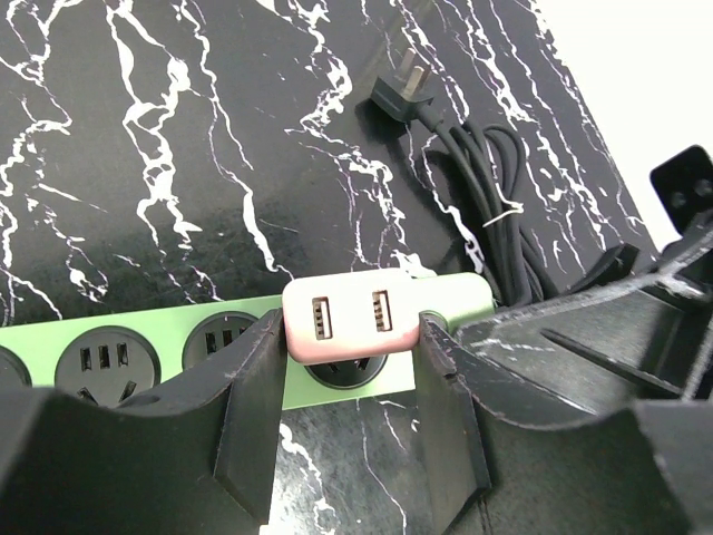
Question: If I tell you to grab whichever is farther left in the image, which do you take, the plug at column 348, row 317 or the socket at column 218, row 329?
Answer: the socket

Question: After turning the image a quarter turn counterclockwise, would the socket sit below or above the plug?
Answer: below

